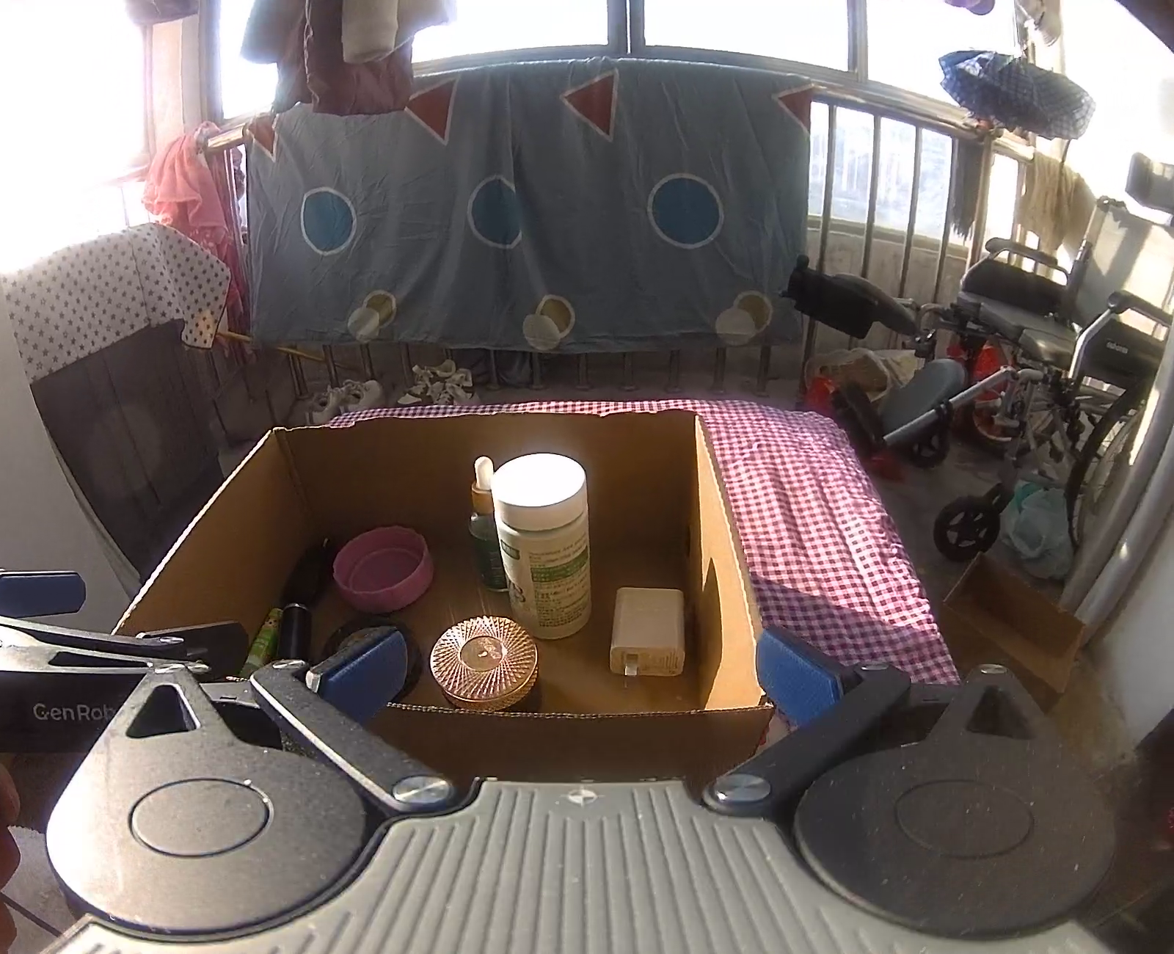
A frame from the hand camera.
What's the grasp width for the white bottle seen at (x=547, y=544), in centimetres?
roughly 5 cm

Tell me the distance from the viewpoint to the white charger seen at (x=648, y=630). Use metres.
It's roughly 0.29 m from the lens.

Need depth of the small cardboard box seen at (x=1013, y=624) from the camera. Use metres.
Roughly 0.77 m.

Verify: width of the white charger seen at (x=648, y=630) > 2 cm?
Yep.

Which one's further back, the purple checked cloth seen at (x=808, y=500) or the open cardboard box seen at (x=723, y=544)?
I think the purple checked cloth.

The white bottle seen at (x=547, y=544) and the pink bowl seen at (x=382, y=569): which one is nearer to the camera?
The white bottle is the nearer one.

